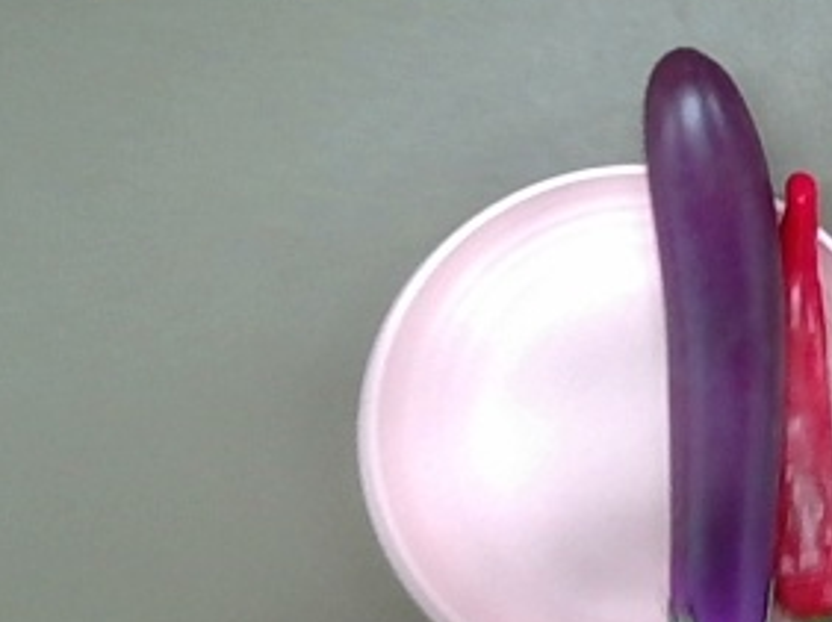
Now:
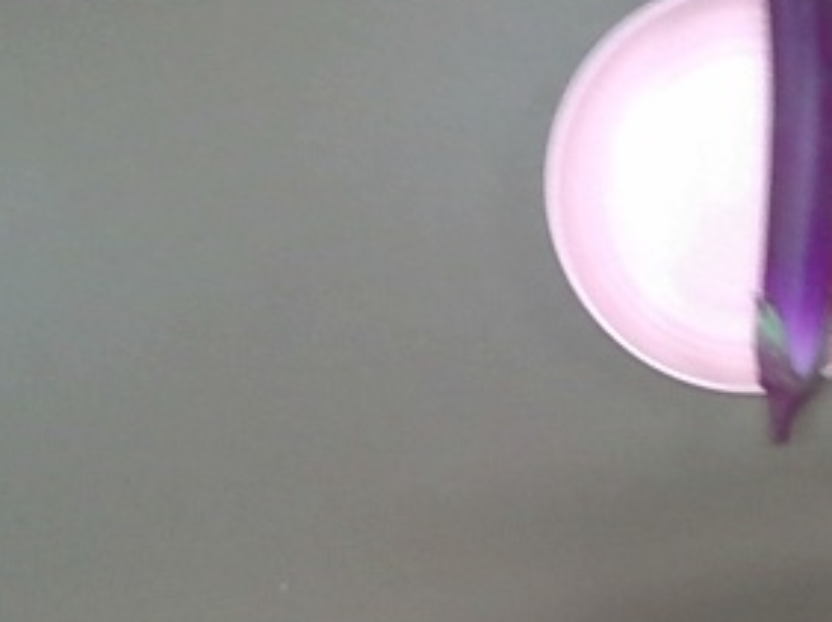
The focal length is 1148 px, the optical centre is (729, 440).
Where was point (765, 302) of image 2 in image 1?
[680, 609]
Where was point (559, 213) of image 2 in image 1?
[382, 488]
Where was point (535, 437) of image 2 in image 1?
out of view
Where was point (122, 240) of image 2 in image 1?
out of view
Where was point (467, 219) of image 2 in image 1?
[257, 487]
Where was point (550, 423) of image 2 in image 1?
out of view
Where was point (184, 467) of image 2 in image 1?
out of view
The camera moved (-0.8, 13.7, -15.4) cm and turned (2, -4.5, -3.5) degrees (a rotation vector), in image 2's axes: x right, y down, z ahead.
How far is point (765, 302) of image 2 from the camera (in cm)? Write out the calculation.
In image 1: (680, 609)
Lens distortion: small
Corrected for the turn = (680, 609) rotated by (-2, 4.5, 3.5) degrees = (759, 649)
Parallax in y = 649 - 302 = 347 px
Pixels from centre = 649 - 440 = 209 px
Depth = (focal length * move down - pixels from centre * move ahead) / parallax = (1148 * 13.7 - 209 * (-15.4)) / 347 = (15727.6 - (-3218.6)) / 347 = 18946.2 / 347 = 54.6 cm
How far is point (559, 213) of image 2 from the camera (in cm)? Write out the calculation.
In image 1: (382, 488)
Lens distortion: small
Corrected for the turn = (382, 488) rotated by (-2, 4.5, 3.5) degrees = (474, 509)
Parallax in y = 509 - 213 = 296 px
Pixels from centre = 509 - 440 = 69 px
Depth = (focal length * move down - pixels from centre * move ahead) / parallax = (1148 * 13.7 - 69 * (-15.4)) / 296 = (15727.6 - (-1062.6)) / 296 = 16790.2 / 296 = 56.7 cm
